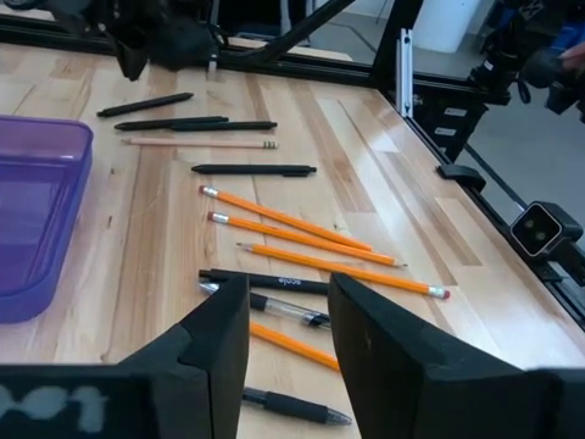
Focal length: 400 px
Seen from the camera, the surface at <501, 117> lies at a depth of 328 centimeters.
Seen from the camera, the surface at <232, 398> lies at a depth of 7 centimeters.
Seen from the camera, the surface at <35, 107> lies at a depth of 44 centimeters.
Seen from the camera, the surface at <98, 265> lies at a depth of 29 centimeters.
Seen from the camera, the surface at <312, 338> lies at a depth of 29 centimeters.
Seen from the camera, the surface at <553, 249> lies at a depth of 41 centimeters.
